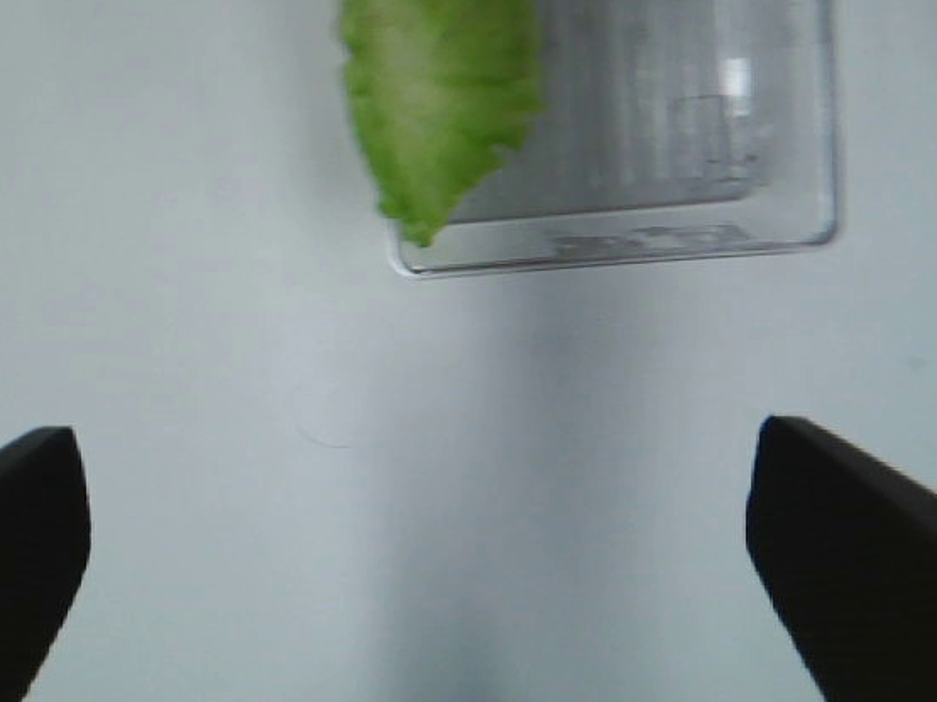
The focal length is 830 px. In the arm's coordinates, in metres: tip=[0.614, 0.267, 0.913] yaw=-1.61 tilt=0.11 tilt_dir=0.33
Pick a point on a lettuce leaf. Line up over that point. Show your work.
Lettuce leaf: pixel (438, 27)
Going straight down, the gripper lands at: (428, 242)
Offset right in the image ≈ 0.000 m
Offset up in the image ≈ 0.066 m
Image right, in the arm's axes = (cos(yaw), sin(yaw)) = (cos(-1.61), sin(-1.61)) = (-0.039, -0.999)
Image up, in the arm's axes = (-sin(yaw), cos(yaw)) = (0.999, -0.039)
Move = offset right · image right + offset up · image up = 0.000 · (-0.039, -0.999) + 0.066 · (0.999, -0.039) = (0.066, -0.003) m
Goal = tip + move = (0.614, 0.267) + (0.066, -0.003) = (0.680, 0.264) m
Distance to move = √(0.066² + (-0.003)²) = 0.066 m
Lined up to begin with (within 0.02 m)? 0.066 ≥ 0.02, so no
